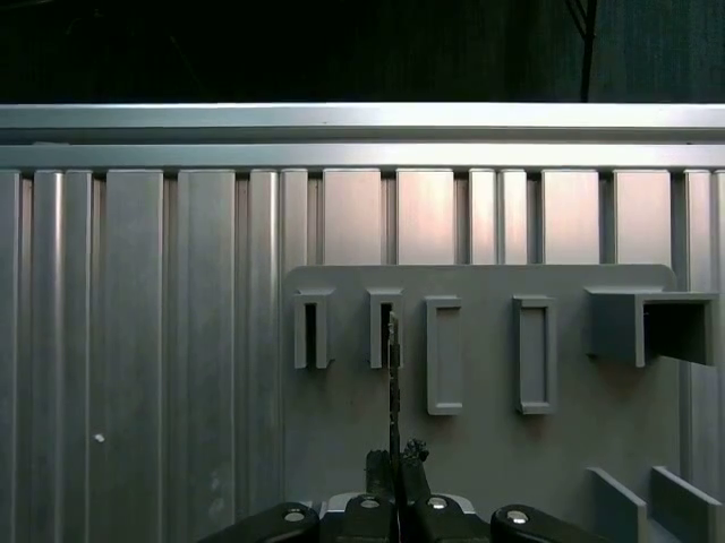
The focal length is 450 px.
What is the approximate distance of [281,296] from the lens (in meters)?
0.238

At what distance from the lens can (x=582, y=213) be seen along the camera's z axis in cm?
24.0

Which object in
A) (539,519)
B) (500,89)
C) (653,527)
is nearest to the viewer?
(539,519)

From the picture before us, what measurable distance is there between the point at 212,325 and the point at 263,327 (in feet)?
0.089

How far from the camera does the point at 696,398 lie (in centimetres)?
23.8

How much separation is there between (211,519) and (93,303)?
0.132 metres

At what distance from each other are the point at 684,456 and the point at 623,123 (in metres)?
0.182

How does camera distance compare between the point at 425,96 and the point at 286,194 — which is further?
the point at 425,96

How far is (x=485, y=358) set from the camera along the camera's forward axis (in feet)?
0.764

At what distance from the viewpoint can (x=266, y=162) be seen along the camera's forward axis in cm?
23.8

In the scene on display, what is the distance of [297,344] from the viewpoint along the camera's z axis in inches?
8.32

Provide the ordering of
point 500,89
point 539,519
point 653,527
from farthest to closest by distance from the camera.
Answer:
point 500,89 > point 653,527 > point 539,519

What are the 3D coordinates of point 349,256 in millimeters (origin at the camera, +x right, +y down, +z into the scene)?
(-6, -11, 238)

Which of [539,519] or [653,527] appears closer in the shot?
[539,519]

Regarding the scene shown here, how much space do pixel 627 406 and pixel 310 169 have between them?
0.209 meters

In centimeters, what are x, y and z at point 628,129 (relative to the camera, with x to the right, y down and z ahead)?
(14.4, -8.0, 24.0)

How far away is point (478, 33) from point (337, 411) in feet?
3.662

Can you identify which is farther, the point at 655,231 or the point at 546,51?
the point at 546,51

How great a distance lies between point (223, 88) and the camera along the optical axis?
1.092 metres

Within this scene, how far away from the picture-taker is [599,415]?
0.766 feet

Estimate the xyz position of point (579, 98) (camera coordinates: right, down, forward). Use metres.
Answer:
(0.527, -0.432, 1.075)

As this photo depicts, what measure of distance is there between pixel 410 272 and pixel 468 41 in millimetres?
1048

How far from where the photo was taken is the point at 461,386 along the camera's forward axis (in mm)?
225
